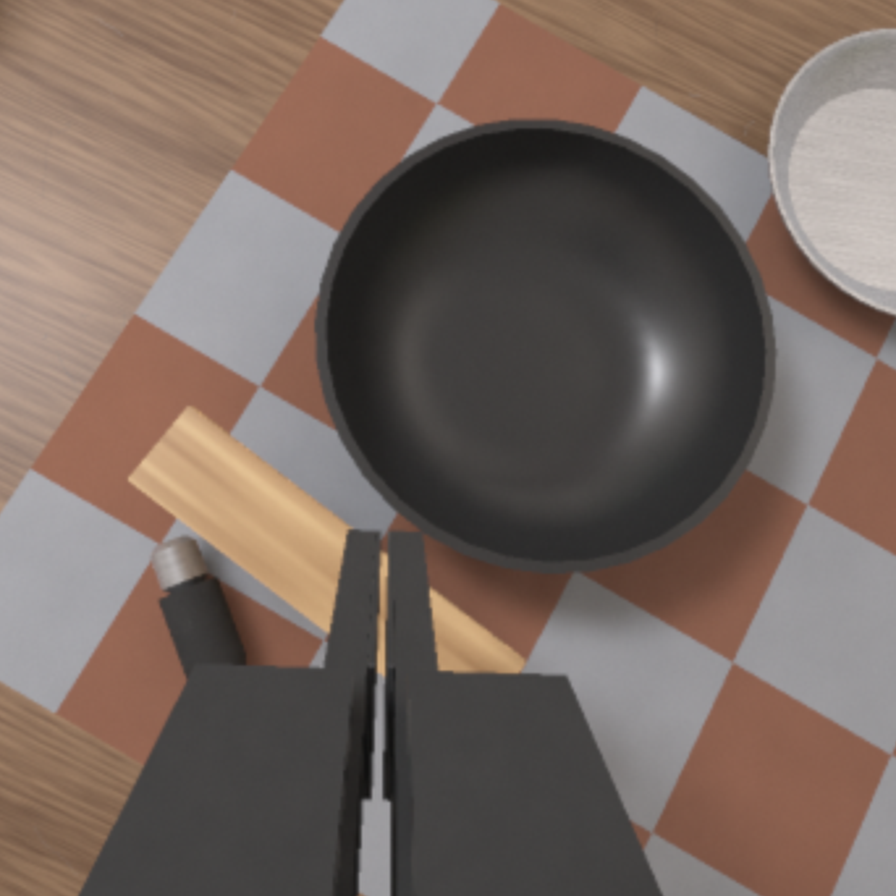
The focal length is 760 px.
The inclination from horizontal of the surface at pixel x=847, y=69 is 39 degrees.
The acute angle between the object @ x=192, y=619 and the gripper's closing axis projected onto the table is 66 degrees.
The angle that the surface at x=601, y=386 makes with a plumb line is 90 degrees.
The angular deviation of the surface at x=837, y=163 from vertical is 90 degrees.
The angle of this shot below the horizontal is 77 degrees.
